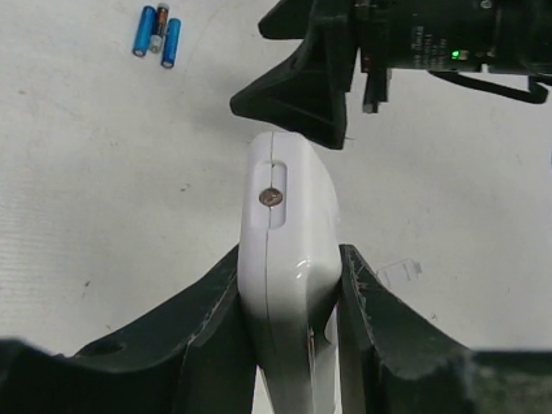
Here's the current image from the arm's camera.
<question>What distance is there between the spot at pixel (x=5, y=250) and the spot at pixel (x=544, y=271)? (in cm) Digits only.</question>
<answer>63.5</answer>
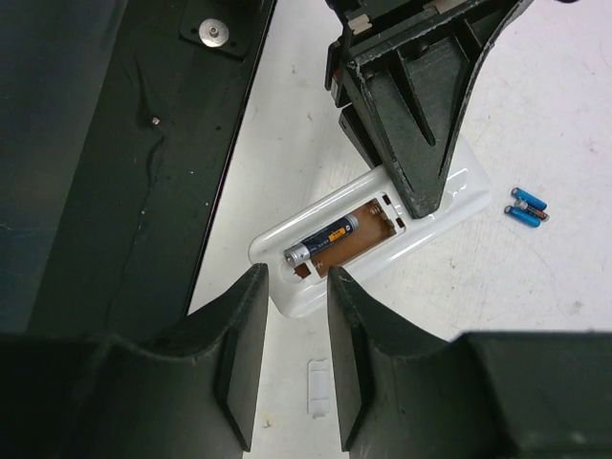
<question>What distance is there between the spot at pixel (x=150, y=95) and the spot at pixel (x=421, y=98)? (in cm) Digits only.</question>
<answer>28.9</answer>
